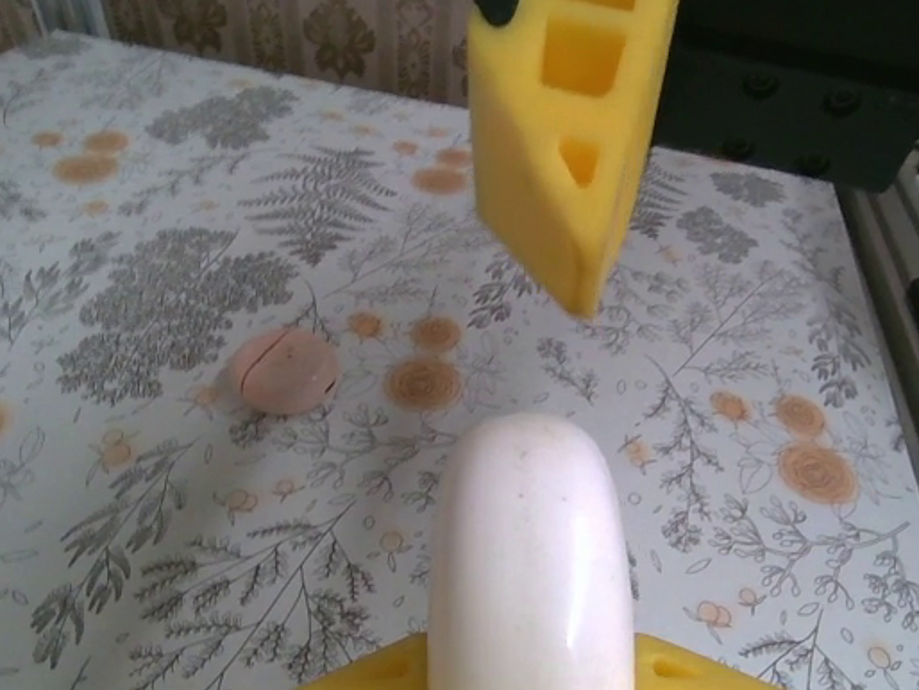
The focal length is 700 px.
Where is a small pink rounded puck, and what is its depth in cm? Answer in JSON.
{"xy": [283, 369], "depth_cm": 32.5}
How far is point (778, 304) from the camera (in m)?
0.447
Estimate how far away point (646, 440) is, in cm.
34.7
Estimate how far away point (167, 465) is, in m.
0.303
